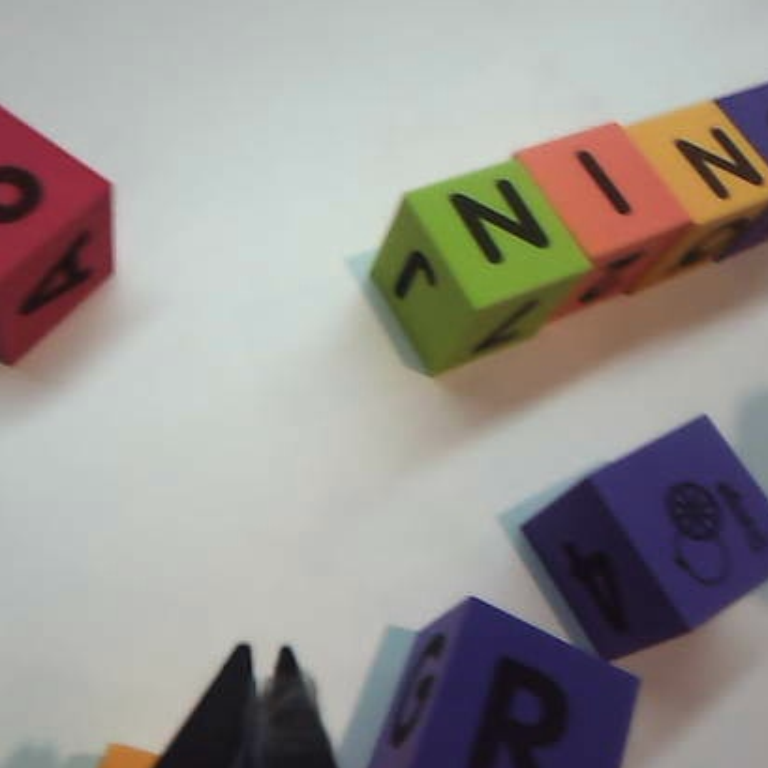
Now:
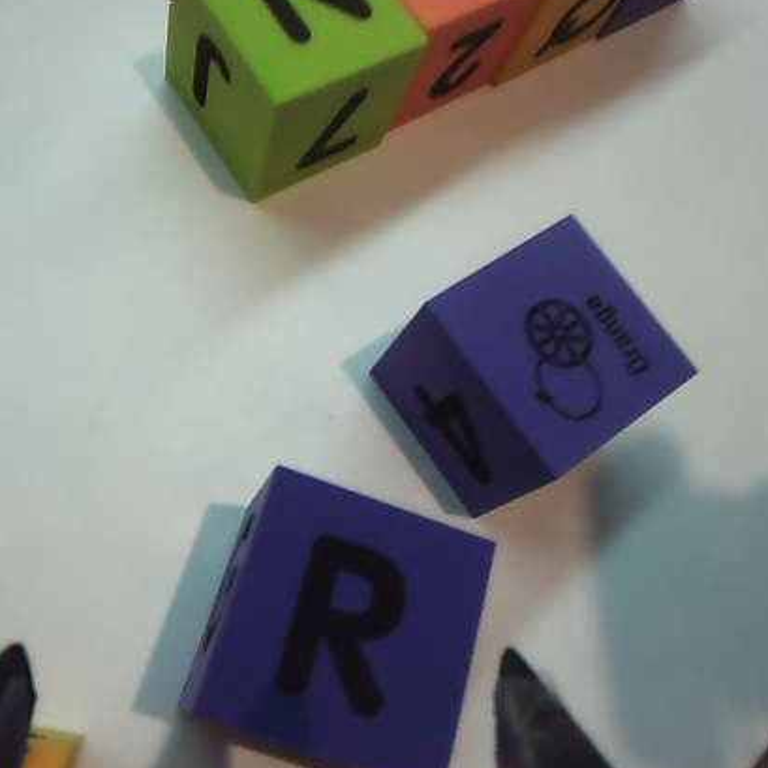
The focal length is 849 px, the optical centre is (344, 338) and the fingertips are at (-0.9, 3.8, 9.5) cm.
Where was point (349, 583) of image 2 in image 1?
[524, 699]
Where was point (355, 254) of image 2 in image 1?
[512, 426]
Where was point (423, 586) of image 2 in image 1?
[582, 709]
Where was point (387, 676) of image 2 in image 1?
out of view
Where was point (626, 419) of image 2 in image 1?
[746, 587]
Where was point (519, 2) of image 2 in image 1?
[661, 239]
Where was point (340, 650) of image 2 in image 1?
[517, 754]
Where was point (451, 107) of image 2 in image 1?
[593, 310]
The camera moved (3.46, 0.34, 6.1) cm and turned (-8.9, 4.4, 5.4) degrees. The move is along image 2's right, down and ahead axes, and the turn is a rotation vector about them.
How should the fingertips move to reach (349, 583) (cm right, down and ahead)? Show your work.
Same point in image 1: (524, 699)
Lens distortion: small
Corrected for the turn = (524, 699) rotated by (8.9, -4.4, -5.4) degrees = (475, 534)
Shift in x = 475 - 349 = 126 px
Pixels from centre = 475 - 344 = 131 px
Depth = (focal length * move right - pixels from centre * move ahead) / shift = (849 * 3.46 - 131 * 6.1) / 126 = (2937.54 - 799.1) / 126 = 2138.44 / 126 = 17.0 cm
Right of the camera = (x - centre x) * depth / focal length = (349 - 344) * 17.0 / 849 = 0.1 cm
Down from the camera = (y - centre y) * depth / focal length = (583 - 338) * 17.0 / 849 = 4.9 cm
From the fingertips = (right, down, depth) - fingertips = (0.1, 4.9, 17.0) - (-0.9, 3.8, 9.5) = (1.0, 1.1, 7.5) cm
Between the fingers? no
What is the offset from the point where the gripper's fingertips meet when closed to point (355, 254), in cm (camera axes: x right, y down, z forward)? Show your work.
Same point in image 1: (512, 426)
Lens distortion: small
Corrected for the turn = (512, 426) rotated by (8.9, -4.4, -5.4) degrees = (446, 281)
Shift in x = 446 - 355 = 91 px
Pixels from centre = 446 - 344 = 102 px
Depth = (focal length * move right - pixels from centre * move ahead) / shift = (849 * 3.46 - 102 * 6.1) / 91 = (2937.54 - 622.2) / 91 = 2315.34 / 91 = 25.4 cm
Right of the camera = (x - centre x) * depth / focal length = (355 - 344) * 25.4 / 849 = 0.3 cm
Down from the camera = (y - centre y) * depth / focal length = (254 - 338) * 25.4 / 849 = -2.5 cm
From the fingertips = (right, down, depth) - fingertips = (0.3, -2.5, 25.4) - (-0.9, 3.8, 9.5) = (1.2, -6.3, 15.9) cm
Between the fingers? no
